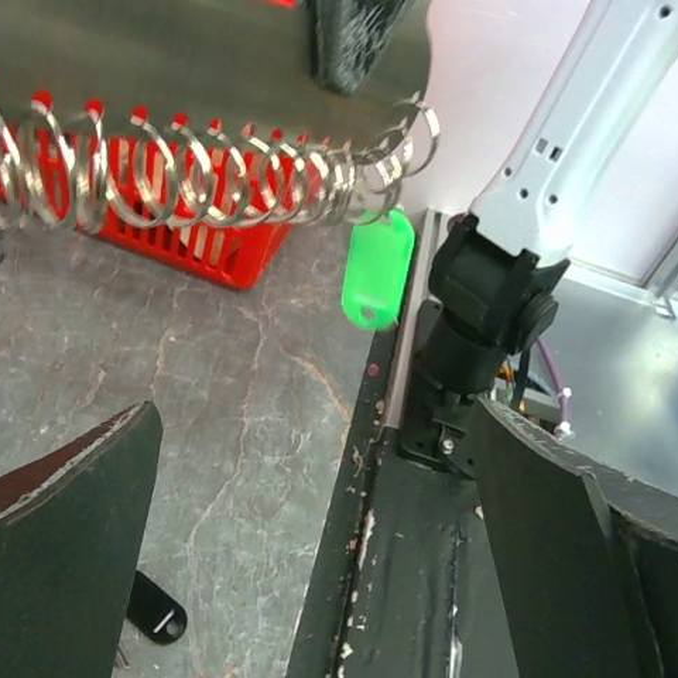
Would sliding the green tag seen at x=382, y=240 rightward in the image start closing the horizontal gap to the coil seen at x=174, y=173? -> no
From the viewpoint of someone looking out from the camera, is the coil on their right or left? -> left
